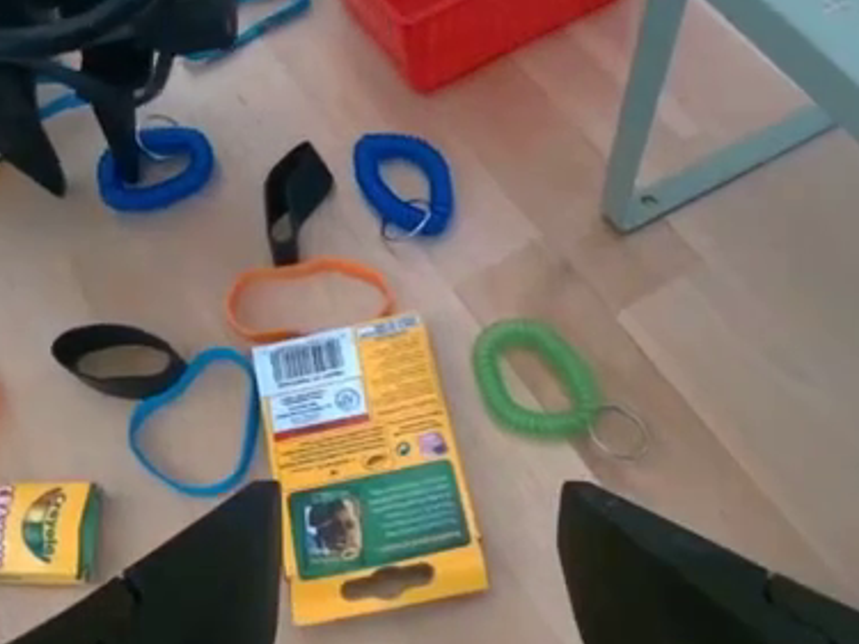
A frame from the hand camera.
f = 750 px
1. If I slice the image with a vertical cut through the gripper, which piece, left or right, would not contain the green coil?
Left
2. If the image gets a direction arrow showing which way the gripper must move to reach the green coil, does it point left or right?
Right
